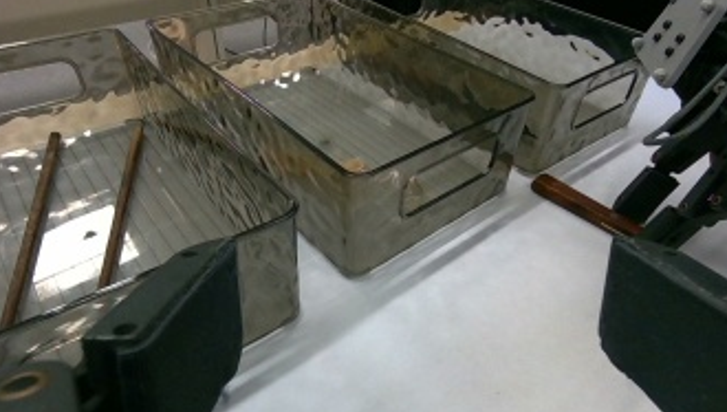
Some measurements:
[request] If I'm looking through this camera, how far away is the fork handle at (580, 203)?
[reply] Around 33.0 centimeters
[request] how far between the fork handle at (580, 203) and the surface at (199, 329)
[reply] Around 30.9 centimeters
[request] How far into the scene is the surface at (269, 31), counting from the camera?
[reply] Around 45.4 centimeters
